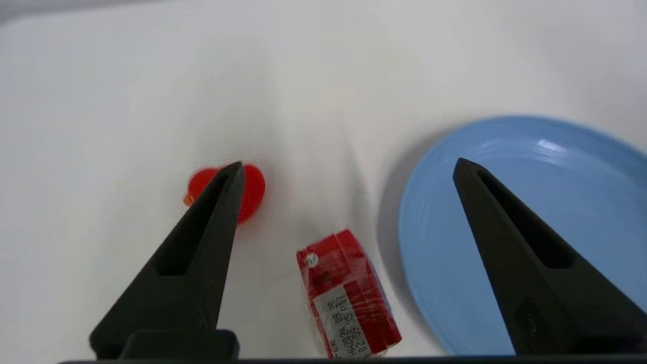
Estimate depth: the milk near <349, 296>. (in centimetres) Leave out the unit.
13
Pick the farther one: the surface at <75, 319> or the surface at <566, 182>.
surface at <566, 182>
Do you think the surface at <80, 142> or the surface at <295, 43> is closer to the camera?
surface at <80, 142>
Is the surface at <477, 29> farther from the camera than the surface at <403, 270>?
Yes
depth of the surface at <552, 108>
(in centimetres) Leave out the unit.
29
